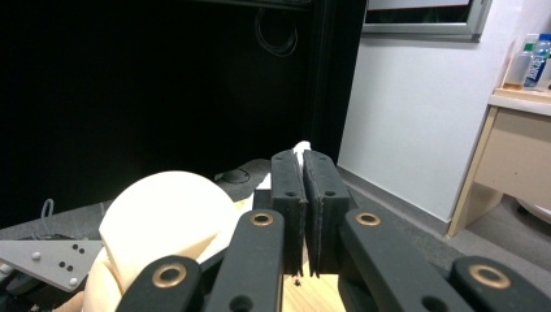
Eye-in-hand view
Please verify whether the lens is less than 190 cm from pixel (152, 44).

yes

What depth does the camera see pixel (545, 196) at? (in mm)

about 1101 mm

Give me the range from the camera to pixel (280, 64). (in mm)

about 1567 mm

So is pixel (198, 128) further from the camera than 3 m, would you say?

no

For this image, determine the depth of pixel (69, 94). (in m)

about 1.093 m

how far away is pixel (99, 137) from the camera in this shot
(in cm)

about 122.7 cm

